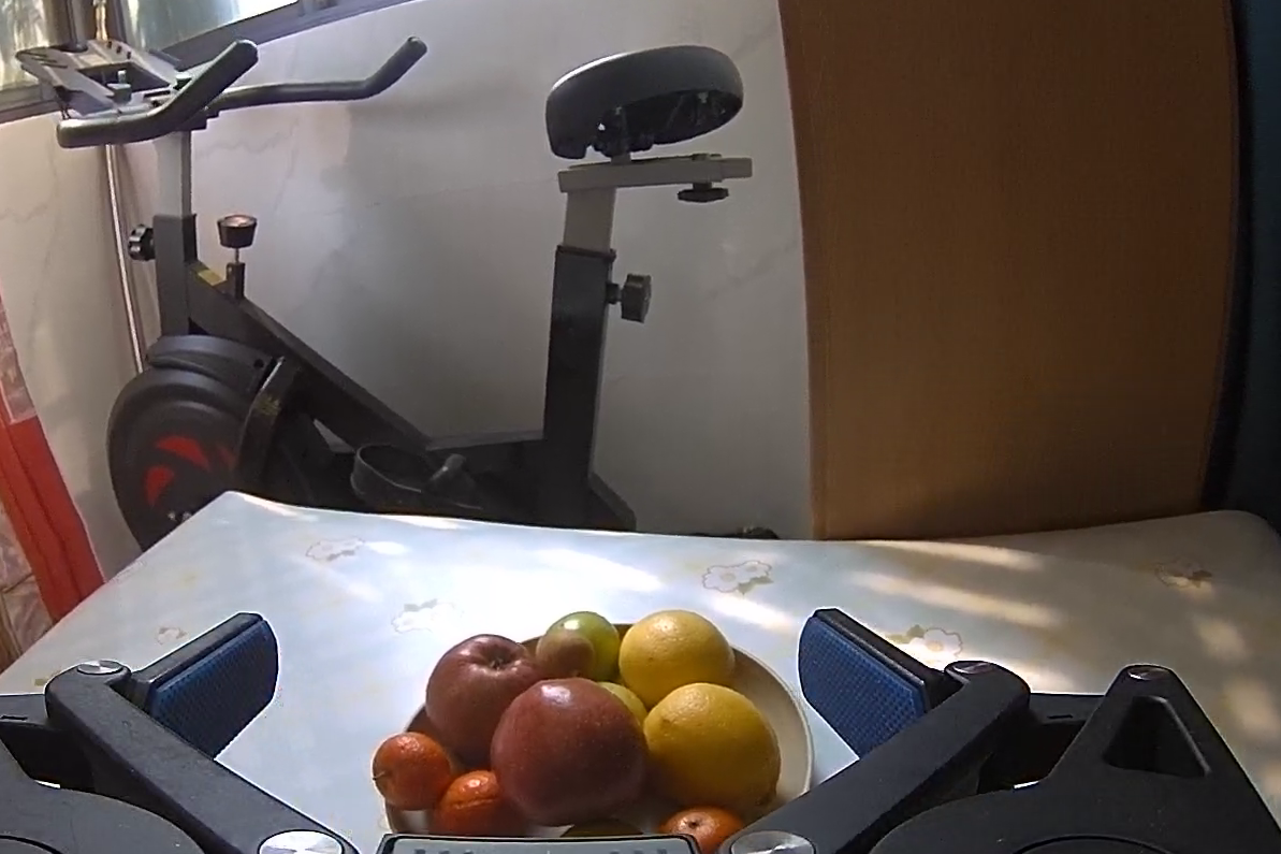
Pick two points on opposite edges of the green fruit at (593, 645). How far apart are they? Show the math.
Real span ≈ 3.7 cm
Edge pixels: (566, 616), (615, 668)
Apparent span = √((615 − 566)² + (668 − 616)²) = 71 px
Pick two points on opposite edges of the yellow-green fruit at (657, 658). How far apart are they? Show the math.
Real span ≈ 5.2 cm
Edge pixels: (618, 670), (724, 638)
Apparent span = √((724 − 618)² + (670 − 638)²) = 111 px
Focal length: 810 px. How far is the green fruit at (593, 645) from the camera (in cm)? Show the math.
Depth = focal length × real span / apparent span = 810 × 3.7 / 71 = 42.2 cm
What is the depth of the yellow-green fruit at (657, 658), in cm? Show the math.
Depth = focal length × real span / apparent span = 810 × 5.2 / 111 = 37.9 cm
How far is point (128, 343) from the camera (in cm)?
133.9
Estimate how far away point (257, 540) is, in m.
0.633
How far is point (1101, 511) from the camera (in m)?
0.473
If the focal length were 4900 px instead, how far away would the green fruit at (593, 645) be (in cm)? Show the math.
Depth = focal length × real span / apparent span = 4900 × 3.7 / 71 = 255.4 cm
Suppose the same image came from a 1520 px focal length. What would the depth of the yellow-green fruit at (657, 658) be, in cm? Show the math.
Depth = focal length × real span / apparent span = 1520 × 5.2 / 111 = 71.2 cm
